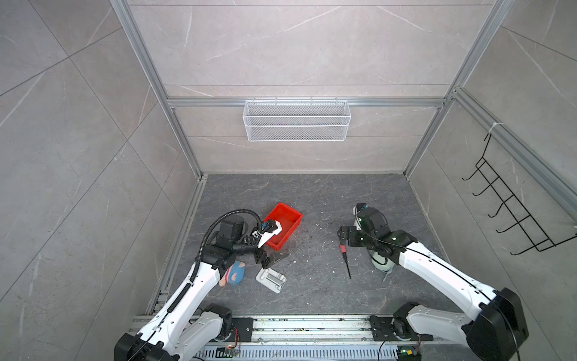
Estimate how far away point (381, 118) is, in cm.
102.0
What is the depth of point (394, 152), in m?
1.18
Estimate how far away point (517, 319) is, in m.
0.41
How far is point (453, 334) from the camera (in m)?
0.50
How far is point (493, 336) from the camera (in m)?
0.39
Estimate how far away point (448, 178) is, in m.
0.98
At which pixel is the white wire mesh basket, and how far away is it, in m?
(280, 124), 1.025 m
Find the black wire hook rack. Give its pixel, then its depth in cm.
(524, 218), 63.6 cm
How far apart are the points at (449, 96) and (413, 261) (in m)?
0.77
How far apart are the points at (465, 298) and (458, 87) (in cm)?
83.7
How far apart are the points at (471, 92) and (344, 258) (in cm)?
82.2
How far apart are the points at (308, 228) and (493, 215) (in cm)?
66.3
